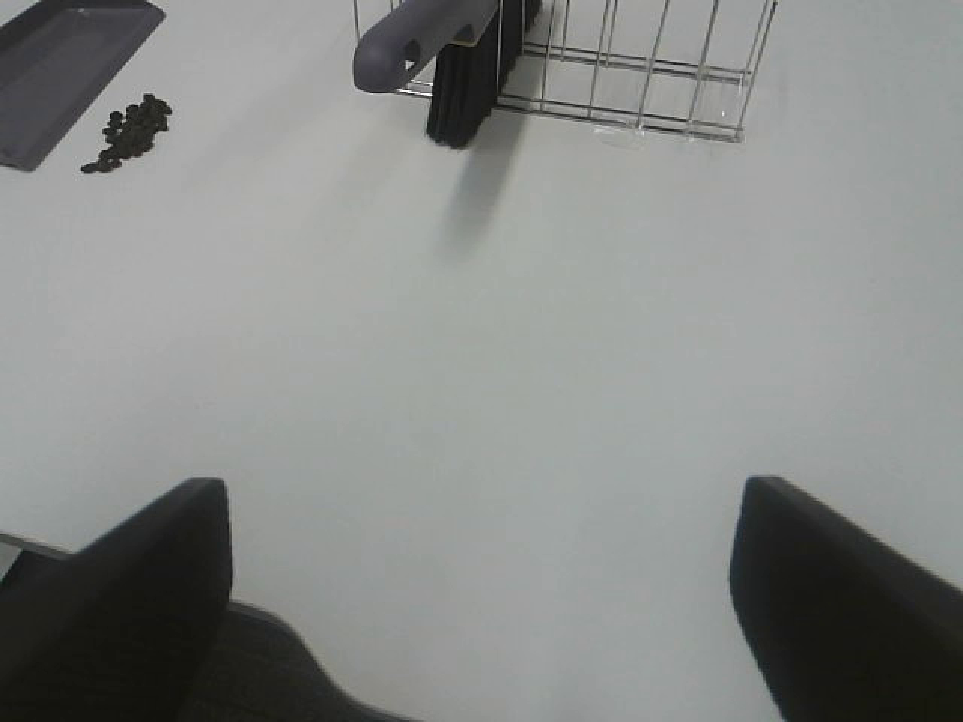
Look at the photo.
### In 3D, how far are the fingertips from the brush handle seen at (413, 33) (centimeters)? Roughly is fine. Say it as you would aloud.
thirty-three centimetres

